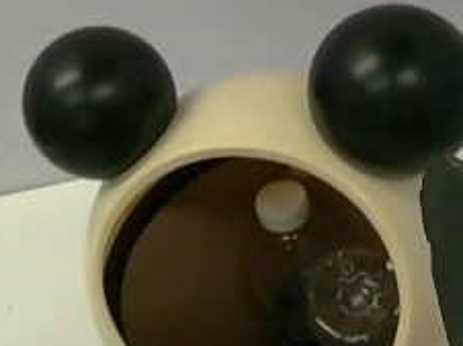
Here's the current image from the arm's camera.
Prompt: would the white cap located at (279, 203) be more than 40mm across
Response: No

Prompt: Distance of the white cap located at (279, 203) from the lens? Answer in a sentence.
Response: The camera is 470mm from the white cap located at (279, 203).

